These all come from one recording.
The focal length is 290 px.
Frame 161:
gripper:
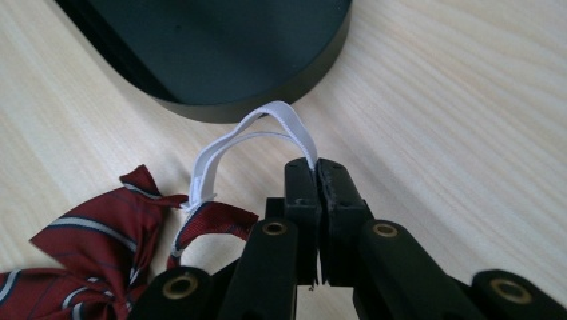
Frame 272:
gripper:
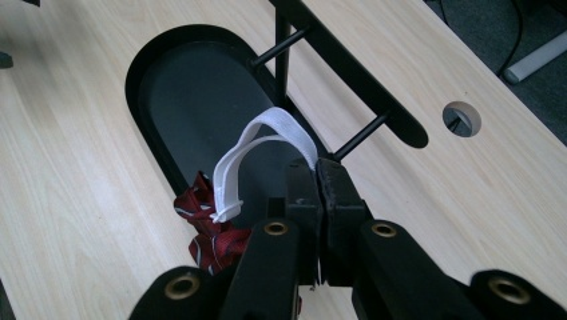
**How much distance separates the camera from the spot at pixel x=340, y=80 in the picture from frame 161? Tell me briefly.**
Around 0.172m.

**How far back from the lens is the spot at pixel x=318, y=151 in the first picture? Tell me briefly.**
Somewhere near 0.166m.

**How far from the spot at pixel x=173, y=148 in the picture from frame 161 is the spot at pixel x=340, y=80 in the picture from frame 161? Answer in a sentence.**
I'd say 0.108m.

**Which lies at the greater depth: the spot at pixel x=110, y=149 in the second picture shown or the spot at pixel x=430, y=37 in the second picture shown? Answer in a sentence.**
The spot at pixel x=430, y=37 in the second picture shown sits farther back.

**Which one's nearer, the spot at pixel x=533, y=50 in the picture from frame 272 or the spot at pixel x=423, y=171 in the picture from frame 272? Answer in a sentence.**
The spot at pixel x=423, y=171 in the picture from frame 272 is the nearer one.

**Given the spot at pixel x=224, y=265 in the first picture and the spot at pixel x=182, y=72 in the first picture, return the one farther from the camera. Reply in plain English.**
Looks like the spot at pixel x=182, y=72 in the first picture.

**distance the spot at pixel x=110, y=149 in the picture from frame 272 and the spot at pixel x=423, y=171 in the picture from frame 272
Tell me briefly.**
About 0.360m.

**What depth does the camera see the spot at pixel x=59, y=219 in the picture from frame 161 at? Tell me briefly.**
Estimated at 0.158m.

